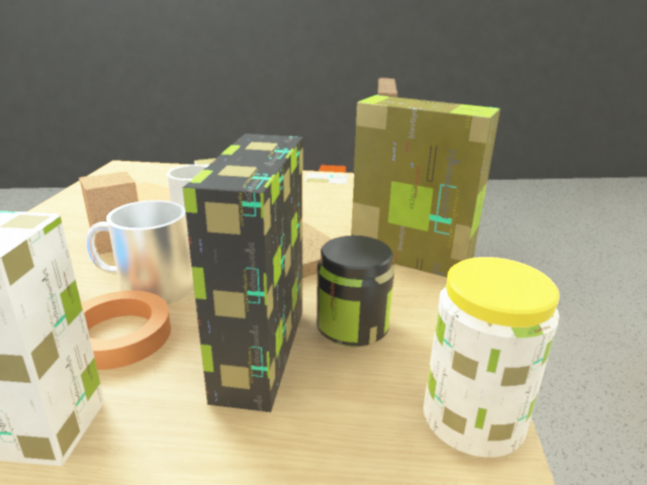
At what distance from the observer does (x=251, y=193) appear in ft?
1.145

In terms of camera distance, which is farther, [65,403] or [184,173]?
[184,173]

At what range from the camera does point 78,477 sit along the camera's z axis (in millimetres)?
379

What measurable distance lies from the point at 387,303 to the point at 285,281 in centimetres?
12.2

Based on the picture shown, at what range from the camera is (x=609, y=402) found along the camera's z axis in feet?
5.696

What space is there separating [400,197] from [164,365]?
35.8cm

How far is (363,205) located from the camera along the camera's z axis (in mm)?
683

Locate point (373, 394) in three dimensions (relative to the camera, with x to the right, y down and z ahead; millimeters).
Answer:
(48, 145, 465)

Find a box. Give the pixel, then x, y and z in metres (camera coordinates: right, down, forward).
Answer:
(422,178), at (0.126, -0.082, 0.627)

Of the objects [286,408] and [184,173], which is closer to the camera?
[286,408]

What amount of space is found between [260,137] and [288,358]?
0.745ft

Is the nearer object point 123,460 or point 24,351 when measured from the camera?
point 24,351

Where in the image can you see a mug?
(148,249)

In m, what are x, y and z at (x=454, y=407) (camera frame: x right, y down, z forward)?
(0.104, 0.131, 0.389)

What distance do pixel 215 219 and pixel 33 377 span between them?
16.9 cm

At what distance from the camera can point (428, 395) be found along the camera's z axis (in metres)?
0.423

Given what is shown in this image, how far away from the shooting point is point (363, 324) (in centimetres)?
50.9

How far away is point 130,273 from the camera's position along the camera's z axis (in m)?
0.570

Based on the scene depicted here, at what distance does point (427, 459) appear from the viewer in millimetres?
400
